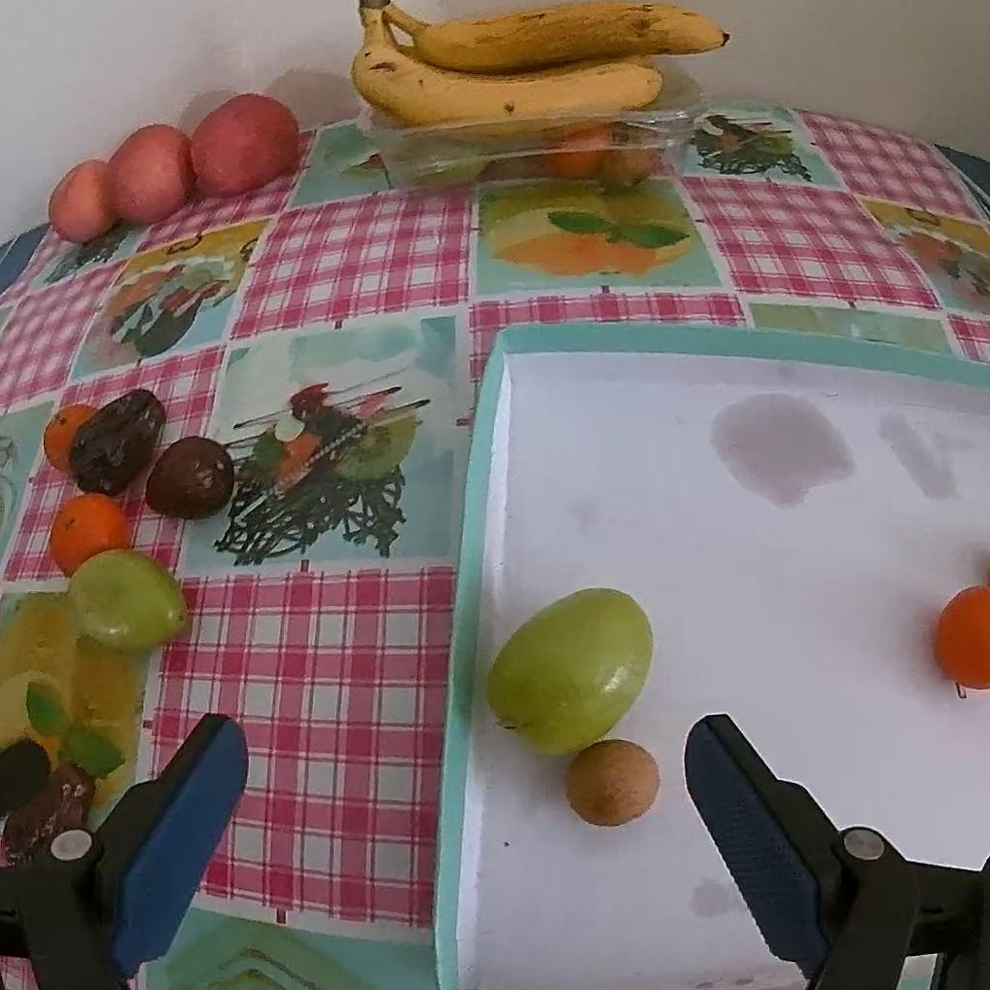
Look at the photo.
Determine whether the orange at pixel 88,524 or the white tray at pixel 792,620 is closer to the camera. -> white tray
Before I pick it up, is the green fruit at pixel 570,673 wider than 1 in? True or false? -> True.
